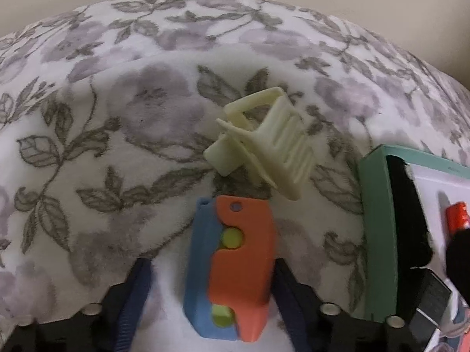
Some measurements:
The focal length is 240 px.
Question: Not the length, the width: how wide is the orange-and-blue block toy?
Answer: Somewhere near 1.6 in.

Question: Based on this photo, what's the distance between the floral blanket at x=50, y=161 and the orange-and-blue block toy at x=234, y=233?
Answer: I'd say 5.3 in.

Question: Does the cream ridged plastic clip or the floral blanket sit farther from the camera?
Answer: Probably the floral blanket.

